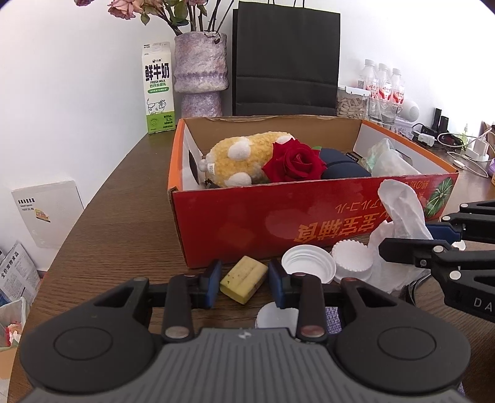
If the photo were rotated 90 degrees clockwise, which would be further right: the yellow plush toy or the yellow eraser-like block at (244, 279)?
The yellow plush toy.
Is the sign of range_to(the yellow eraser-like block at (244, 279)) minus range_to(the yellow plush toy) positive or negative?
Negative.
